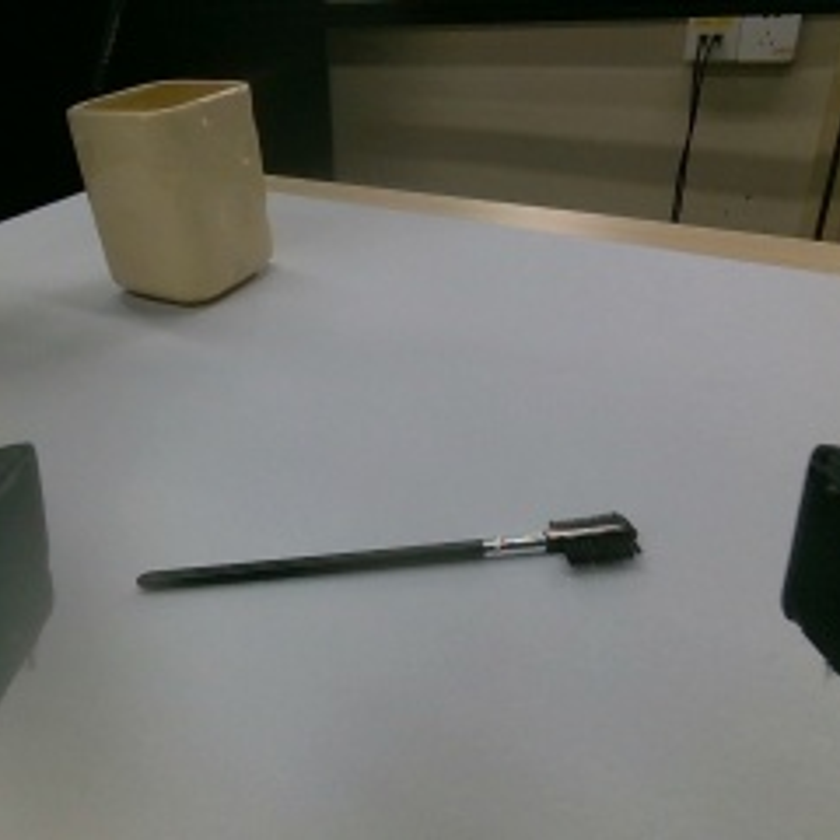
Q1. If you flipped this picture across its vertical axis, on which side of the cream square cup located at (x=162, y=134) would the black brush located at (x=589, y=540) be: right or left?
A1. Left.

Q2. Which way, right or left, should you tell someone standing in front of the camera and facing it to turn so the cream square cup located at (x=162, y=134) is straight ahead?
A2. Right.

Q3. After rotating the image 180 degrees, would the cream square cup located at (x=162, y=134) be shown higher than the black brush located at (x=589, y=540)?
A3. No.

